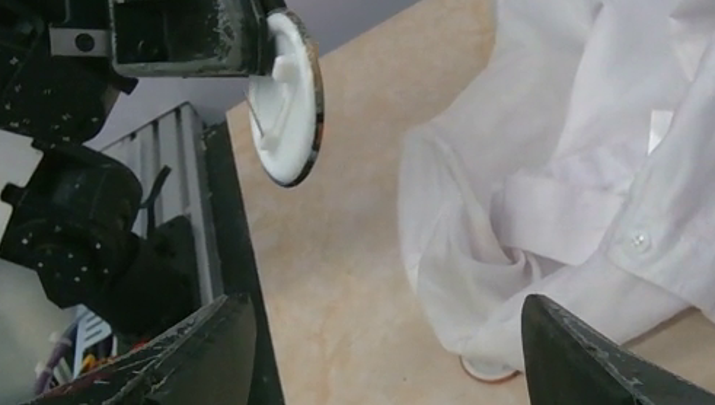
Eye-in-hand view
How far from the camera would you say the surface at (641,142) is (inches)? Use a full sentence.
The distance from the camera to the surface at (641,142) is 14.8 inches.
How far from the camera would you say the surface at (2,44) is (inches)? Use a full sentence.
The distance from the camera to the surface at (2,44) is 12.0 inches.
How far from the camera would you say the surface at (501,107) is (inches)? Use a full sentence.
The distance from the camera to the surface at (501,107) is 18.1 inches.
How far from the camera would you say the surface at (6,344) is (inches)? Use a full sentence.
The distance from the camera to the surface at (6,344) is 22.6 inches.
